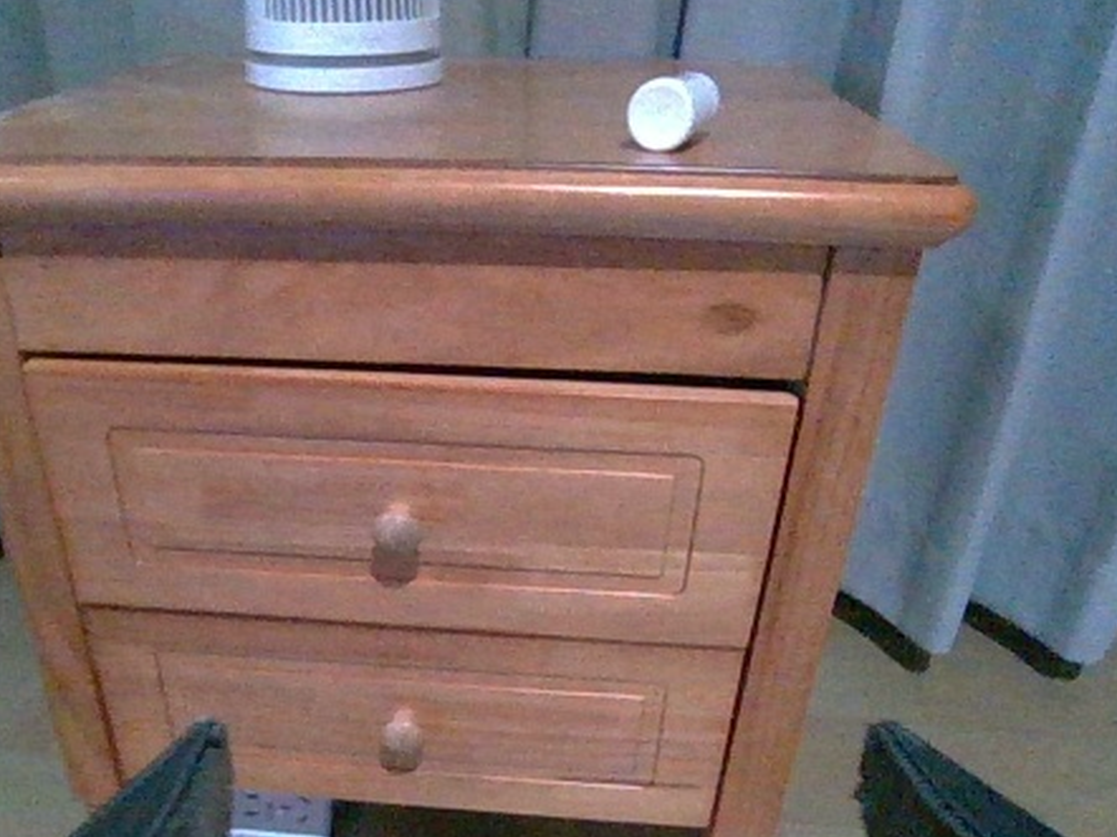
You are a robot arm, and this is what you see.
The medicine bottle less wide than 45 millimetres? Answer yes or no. Yes.
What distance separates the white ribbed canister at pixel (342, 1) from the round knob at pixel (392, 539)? 333 millimetres.
